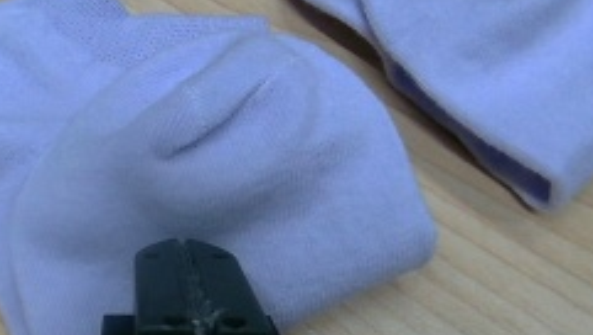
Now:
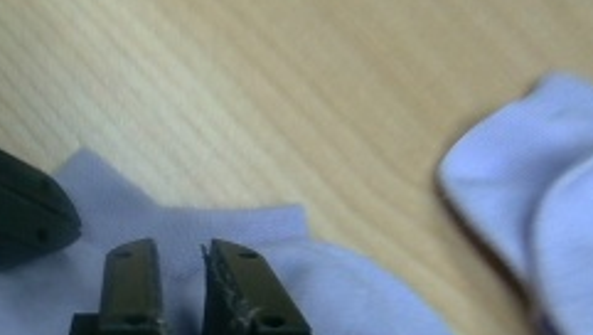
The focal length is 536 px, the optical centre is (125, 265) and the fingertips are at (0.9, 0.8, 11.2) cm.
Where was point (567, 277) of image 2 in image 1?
[396, 13]
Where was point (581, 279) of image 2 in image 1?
[408, 11]
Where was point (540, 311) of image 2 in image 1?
[387, 57]
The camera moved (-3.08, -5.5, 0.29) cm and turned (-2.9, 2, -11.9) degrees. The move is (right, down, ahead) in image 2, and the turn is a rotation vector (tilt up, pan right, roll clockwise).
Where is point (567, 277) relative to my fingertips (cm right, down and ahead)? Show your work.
Same point in image 1: (396, 13)
Lens distortion: small
Corrected for the turn = (396, 13) rotated by (2.9, -2, 11.9) degrees = (428, 45)
Parallax in y = 45 − 277 = -232 px
Pixels from centre = 45 − 265 = -220 px
Depth = (focal length × move down − pixels from centre × move ahead) / parallax = (536 × (-5.5) − (-220) × 0.29) / (-232) = (-2948 − (-63.8)) / (-232) = -2884.2 / (-232) = 12.4 cm
Right of the camera = (x − centre x) × depth / focal length = (567 − 125) × 12.4 / 536 = 10.2 cm
Down from the camera = (y − centre y) × depth / focal length = (277 − 265) × 12.4 / 536 = 0.3 cm
From the fingertips = (right, down, depth) − fingertips = (10.2, 0.3, 12.4) − (0.9, 0.8, 11.2) = (9.3, -0.5, 1.2) cm
If I closed now, would that point be between the fingertips? no
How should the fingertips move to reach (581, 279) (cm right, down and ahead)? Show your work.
Same point in image 1: (408, 11)
Lens distortion: small
Corrected for the turn = (408, 11) rotated by (2.9, -2, 11.9) degrees = (439, 45)
Parallax in y = 45 − 279 = -234 px
Pixels from centre = 45 − 265 = -220 px
Depth = (focal length × move down − pixels from centre × move ahead) / parallax = (536 × (-5.5) − (-220) × 0.29) / (-234) = (-2948 − (-63.8)) / (-234) = -2884.2 / (-234) = 12.3 cm
Right of the camera ≈ 10.6 cm
Down from the camera ≈ 0.3 cm
From the fingertips = (right, down, depth) − fingertips = (10.6, 0.3, 12.3) − (0.9, 0.8, 11.2) = (9.7, -0.5, 1.1) cm
If I closed now, would that point be between the fingertips? no
